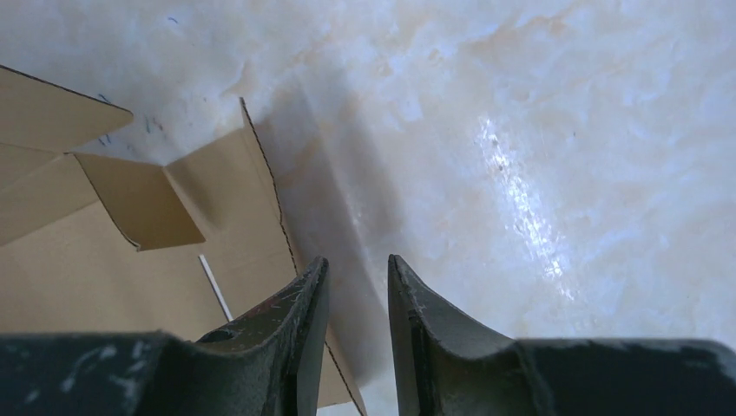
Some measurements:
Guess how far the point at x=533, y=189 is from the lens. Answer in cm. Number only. 20.8
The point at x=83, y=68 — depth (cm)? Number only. 23.4
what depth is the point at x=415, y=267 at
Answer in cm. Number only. 22.3
